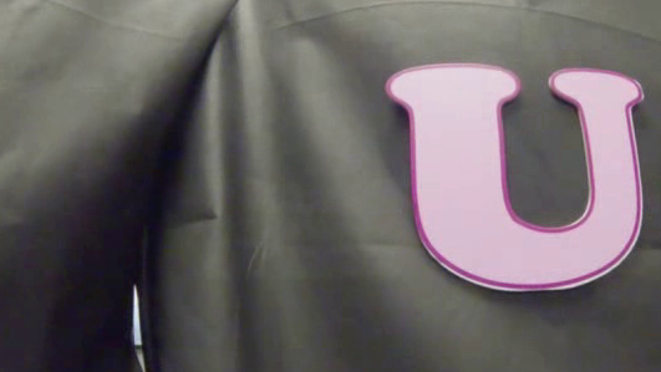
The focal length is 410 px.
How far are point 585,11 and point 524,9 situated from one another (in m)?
0.100

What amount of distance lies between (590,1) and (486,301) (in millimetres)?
526

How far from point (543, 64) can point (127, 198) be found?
0.465 m

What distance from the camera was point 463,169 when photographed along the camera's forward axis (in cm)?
39.2

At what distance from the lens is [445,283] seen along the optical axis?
36.3 cm

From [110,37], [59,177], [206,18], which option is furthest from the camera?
[206,18]

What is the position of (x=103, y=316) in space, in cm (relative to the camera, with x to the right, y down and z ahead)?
(-20.3, 11.5, 30.0)

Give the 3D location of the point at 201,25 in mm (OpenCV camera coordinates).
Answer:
(-161, -232, 447)

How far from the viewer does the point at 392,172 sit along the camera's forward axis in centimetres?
40.9

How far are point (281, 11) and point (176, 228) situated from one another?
13.61 inches

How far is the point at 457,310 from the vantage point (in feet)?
1.152

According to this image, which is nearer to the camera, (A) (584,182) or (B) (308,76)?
(A) (584,182)

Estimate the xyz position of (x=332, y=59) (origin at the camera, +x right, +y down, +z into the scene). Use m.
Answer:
(-0.002, -0.175, 0.466)

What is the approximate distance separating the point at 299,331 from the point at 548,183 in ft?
0.986

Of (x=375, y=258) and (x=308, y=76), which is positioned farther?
(x=308, y=76)

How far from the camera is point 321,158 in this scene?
42.3 centimetres

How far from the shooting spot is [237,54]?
0.469 meters

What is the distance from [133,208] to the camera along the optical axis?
350 millimetres

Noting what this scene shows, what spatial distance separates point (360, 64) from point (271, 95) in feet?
0.350

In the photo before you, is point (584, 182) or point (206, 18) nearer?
point (584, 182)

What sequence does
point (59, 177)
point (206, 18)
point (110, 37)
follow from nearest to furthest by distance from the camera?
point (59, 177)
point (110, 37)
point (206, 18)

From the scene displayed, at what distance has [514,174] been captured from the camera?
15.08 inches

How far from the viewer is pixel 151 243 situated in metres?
0.378
